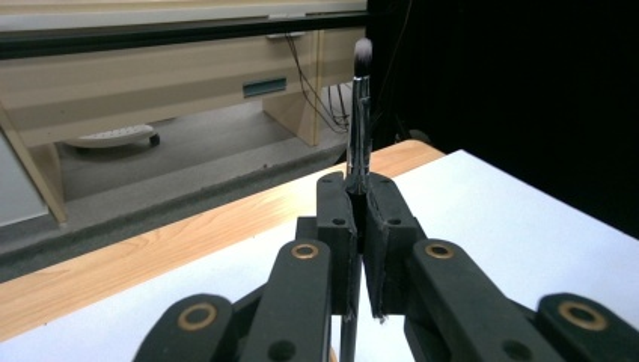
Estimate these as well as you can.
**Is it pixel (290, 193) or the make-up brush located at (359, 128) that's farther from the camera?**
Pixel (290, 193)

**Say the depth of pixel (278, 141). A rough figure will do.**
6 feet

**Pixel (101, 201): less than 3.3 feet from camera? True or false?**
False

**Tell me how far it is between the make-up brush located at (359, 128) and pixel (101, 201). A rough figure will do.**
5 feet

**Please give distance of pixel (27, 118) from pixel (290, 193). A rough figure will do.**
4 feet

